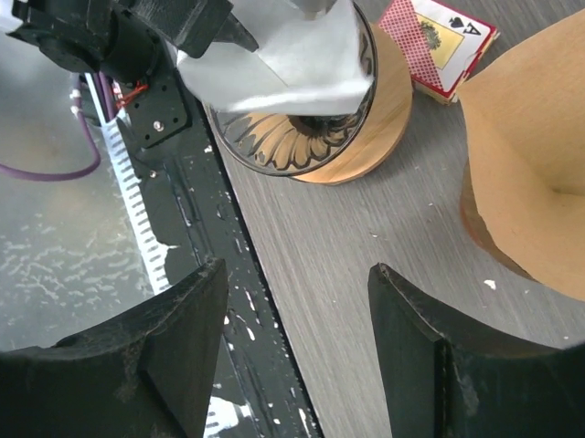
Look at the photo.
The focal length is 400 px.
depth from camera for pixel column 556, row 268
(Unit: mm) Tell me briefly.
Maybe 126 millimetres.

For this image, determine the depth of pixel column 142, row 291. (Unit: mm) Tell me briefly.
447 millimetres from the camera.

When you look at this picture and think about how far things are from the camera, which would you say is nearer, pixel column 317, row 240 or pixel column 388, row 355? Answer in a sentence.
That would be pixel column 388, row 355.

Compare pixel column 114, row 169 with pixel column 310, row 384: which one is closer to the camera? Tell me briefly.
Pixel column 310, row 384, it seems.

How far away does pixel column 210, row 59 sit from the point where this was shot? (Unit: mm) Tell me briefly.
Estimated at 220 millimetres.

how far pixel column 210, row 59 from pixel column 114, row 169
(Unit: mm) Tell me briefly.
roughly 298 millimetres

